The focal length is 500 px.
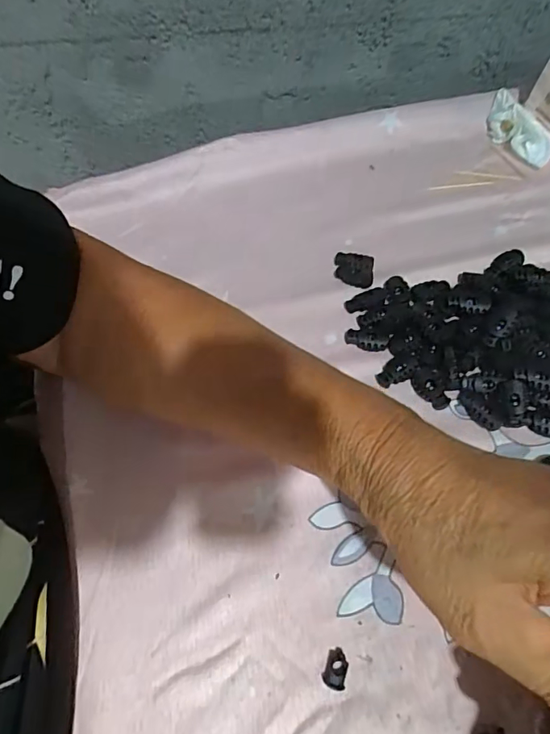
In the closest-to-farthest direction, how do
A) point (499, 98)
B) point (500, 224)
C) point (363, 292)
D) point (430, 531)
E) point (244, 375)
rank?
point (430, 531) → point (244, 375) → point (363, 292) → point (500, 224) → point (499, 98)

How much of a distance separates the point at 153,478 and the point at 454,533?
186mm

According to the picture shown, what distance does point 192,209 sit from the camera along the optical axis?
0.424 m

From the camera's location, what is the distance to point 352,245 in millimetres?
395

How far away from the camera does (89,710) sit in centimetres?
24.0

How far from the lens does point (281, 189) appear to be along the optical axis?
1.396ft

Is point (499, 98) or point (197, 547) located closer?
point (197, 547)

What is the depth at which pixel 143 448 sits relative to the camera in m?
0.302

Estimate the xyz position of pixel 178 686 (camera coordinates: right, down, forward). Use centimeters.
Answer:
(-4.8, 15.8, 24.6)

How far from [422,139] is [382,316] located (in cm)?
21.4

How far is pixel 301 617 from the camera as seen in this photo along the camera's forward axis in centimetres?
26.2

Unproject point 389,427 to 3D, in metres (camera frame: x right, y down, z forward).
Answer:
(0.047, 0.025, 0.204)

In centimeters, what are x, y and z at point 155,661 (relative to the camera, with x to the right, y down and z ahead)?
(-6.1, 14.9, 25.1)

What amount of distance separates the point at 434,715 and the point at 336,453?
5.59 inches

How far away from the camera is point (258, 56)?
0.698m

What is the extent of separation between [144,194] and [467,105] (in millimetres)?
313

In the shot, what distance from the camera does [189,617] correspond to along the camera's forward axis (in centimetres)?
26.2

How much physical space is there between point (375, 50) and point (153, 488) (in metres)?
0.698

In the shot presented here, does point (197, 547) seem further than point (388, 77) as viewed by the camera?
No

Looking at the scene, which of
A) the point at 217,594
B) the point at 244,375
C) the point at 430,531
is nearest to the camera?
the point at 430,531

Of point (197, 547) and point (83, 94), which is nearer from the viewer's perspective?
point (197, 547)

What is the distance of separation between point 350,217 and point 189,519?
0.268m

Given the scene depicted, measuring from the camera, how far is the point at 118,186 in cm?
42.1
